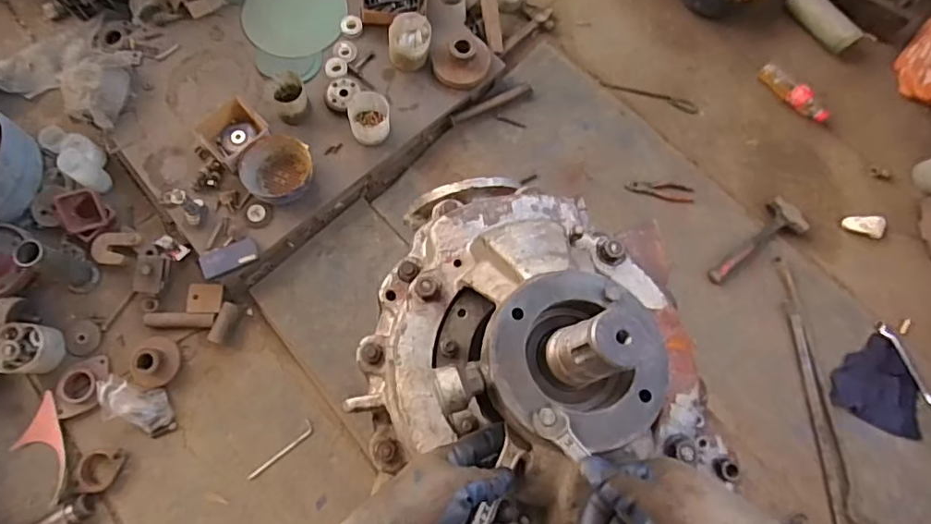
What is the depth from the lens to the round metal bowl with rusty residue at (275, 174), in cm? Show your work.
Edges: (238, 169), (313, 169)
Actual size across the line of sight ~ 19.3 cm
Size in pixels = 313 - 238 = 75 px
Focal length ~ 550 px
Distance = focal length * actual size / size in pixels = 550 * 19.3 / 75 = 141.5 cm
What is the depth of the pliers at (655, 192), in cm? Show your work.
Edges: (624, 186), (694, 195)
Actual size across the line of sight ~ 19.2 cm
Size in pixels = sqrt((694 - 624)**2 + (195 - 186)**2) = 71 px
Distance = focal length * actual size / size in pixels = 550 * 19.2 / 71 = 148.7 cm
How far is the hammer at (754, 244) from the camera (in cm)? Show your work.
Edges: (707, 274), (803, 216)
Actual size across the line of sight ~ 29.5 cm
Size in pixels = sqrt((803 - 707)**2 + (274 - 216)**2) = 112 px
Distance = focal length * actual size / size in pixels = 550 * 29.5 / 112 = 144.9 cm
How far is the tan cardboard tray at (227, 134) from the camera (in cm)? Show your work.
Edges: (254, 110), (212, 155)
Actual size across the line of sight ~ 16.4 cm
Size in pixels = sqrt((254 - 212)**2 + (155 - 110)**2) = 62 px
Distance = focal length * actual size / size in pixels = 550 * 16.4 / 62 = 145.5 cm
